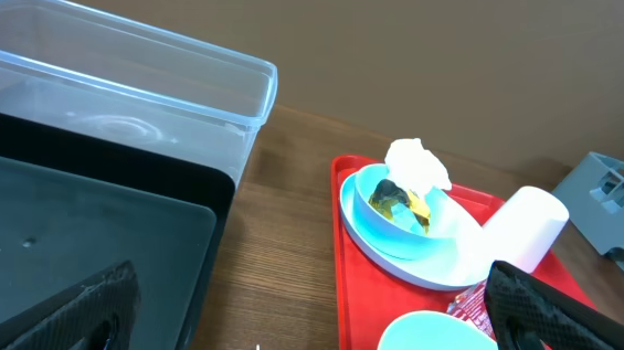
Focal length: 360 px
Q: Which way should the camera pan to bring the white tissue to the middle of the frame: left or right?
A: right
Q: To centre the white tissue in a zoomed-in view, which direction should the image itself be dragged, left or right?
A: left
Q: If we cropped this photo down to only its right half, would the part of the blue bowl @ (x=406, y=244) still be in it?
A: yes
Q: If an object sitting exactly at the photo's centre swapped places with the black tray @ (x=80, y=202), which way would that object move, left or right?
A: left
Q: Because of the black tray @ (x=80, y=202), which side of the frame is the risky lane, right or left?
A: left
